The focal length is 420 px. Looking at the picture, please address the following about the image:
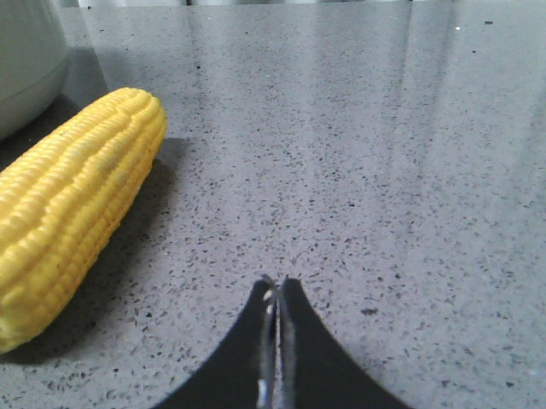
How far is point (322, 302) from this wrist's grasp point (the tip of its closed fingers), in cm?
5.3

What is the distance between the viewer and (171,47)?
42.9 cm

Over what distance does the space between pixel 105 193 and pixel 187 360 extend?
0.243ft

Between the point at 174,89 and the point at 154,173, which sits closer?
the point at 154,173

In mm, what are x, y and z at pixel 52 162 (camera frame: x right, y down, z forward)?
(-87, -13, 164)

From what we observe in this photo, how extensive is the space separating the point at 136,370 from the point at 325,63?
0.31 metres

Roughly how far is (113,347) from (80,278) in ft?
0.09

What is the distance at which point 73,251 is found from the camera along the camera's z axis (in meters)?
0.15

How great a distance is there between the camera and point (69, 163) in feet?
0.55

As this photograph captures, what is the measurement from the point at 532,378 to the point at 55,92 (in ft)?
1.01

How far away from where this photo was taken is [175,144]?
26.9 cm

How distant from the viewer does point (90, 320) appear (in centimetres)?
16.2

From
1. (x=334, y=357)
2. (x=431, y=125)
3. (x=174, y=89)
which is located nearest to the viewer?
(x=334, y=357)

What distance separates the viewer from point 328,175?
237 millimetres

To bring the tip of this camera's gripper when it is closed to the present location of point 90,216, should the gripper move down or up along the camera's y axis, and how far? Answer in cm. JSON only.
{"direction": "up", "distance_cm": 2.4}

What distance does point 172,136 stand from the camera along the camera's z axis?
0.28 m

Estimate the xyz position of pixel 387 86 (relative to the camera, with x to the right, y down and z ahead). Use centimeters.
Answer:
(8.9, -8.7, 33.4)

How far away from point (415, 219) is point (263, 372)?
0.493ft

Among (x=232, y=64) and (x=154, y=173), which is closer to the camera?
(x=154, y=173)

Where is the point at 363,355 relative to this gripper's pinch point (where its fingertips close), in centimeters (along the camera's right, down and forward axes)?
(3.0, 2.4, 3.0)

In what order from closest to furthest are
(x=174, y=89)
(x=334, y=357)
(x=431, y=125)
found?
(x=334, y=357)
(x=431, y=125)
(x=174, y=89)

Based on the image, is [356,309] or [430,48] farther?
[430,48]

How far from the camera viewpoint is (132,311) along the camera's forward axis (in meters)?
0.17

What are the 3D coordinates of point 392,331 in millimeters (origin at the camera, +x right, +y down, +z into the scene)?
(43, 50, 155)

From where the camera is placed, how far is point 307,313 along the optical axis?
9.3 cm

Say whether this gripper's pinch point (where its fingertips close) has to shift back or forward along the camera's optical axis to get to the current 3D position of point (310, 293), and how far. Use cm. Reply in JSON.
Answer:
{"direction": "forward", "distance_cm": 5.2}

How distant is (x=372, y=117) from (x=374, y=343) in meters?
0.18
